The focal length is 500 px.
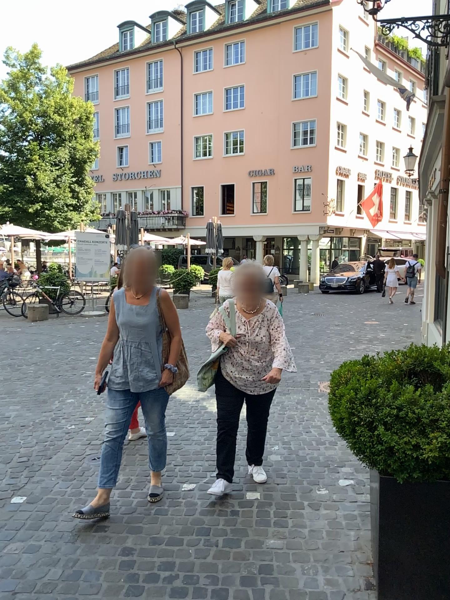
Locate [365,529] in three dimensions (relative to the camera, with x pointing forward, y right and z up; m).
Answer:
(2.85, 0.80, -1.32)

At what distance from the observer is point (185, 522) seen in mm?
2949

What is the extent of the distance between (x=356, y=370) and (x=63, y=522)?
1.98 meters

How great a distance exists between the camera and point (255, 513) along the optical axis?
3.05m

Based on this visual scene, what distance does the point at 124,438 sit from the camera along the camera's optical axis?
3264 millimetres

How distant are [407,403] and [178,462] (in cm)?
223

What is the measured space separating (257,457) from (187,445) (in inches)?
35.3

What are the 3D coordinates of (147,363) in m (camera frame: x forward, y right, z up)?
(3.11, -0.49, -0.40)

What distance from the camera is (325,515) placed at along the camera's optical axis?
3.00 meters

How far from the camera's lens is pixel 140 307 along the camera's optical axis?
310 centimetres

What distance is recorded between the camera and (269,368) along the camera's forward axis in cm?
336

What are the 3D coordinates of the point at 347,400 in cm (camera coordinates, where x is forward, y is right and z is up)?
(231, 56, -48)

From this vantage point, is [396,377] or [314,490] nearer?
[396,377]

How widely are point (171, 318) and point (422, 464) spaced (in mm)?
1729

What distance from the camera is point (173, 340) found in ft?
10.5

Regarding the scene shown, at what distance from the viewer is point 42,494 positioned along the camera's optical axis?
132 inches

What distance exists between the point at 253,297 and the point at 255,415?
0.81 metres

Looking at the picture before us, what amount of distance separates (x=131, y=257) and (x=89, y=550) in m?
1.66

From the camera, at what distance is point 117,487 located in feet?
11.1
